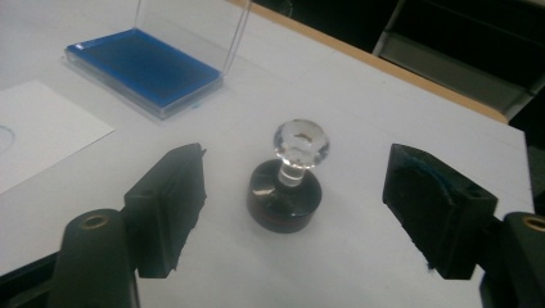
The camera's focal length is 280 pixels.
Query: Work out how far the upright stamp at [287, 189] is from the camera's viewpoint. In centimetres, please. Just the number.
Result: 19.1
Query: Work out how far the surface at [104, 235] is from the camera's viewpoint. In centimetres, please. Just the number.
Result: 5.9
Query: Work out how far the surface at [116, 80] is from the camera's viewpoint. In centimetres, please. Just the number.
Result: 26.3
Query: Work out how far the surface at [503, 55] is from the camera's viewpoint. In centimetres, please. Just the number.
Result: 133.4
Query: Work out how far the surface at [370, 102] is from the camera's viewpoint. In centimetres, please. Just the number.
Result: 35.5
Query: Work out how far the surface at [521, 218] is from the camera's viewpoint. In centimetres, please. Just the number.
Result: 6.3
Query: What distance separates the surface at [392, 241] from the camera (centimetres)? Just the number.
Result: 21.3
